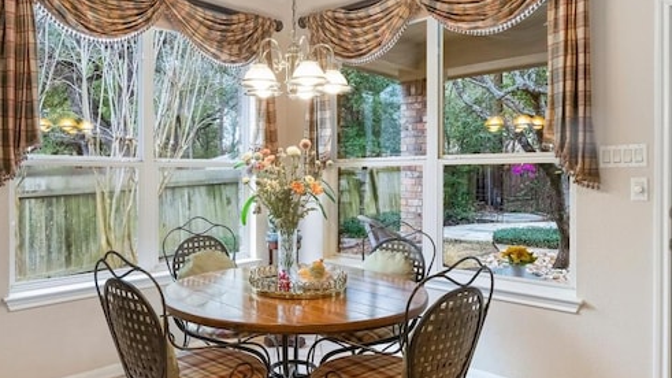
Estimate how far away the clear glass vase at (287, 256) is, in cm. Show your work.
Edges: (290, 230), (290, 279)
True span ≈ 24.2 cm
Span in pixels = 279 - 230 = 49 px
Focal length ≈ 510 px
Depth = focal length · true span / span in pixels = 510 · 24.2 / 49 = 251.9 cm
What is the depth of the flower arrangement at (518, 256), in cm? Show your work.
Edges: (500, 254), (535, 256)
True span ≈ 22.0 cm
Span in pixels = √((535 - 500)² + (256 - 254)²) = 35 px
Depth = focal length · true span / span in pixels = 510 · 22.0 / 35 = 320.6 cm
